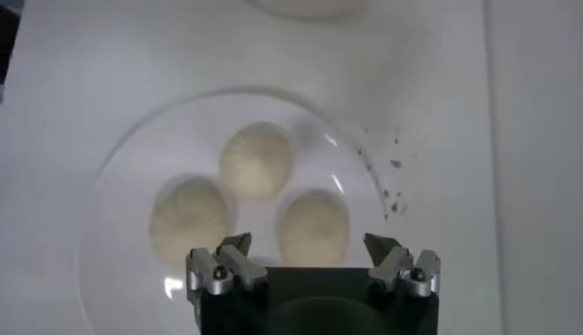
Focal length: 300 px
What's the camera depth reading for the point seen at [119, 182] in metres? 0.302 meters
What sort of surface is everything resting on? a plain white surface, like a tabletop
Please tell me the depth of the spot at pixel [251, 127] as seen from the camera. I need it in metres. 0.332 meters
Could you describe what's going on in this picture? A dark gripper with metal-jointed fingers reaches in from the bottom edge, over a round, pale dish holding three pale, rounded lumps that look like dough or buns. The dish sits on a white surface with a few dark crumbs scattered to its right. Part of another pale, rounded object shows at the top edge.
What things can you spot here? three pale dough-like balls, a round dish, dark crumbs, a gripper, part of a pale object
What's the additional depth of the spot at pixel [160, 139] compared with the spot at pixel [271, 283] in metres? 0.159 meters
